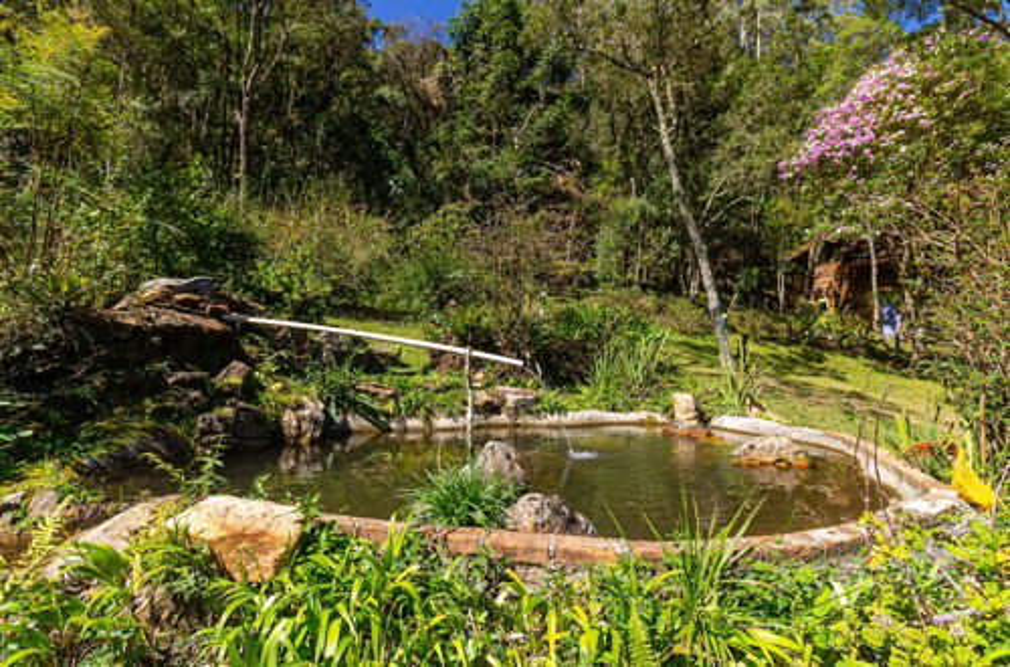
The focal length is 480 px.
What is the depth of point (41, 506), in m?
2.816
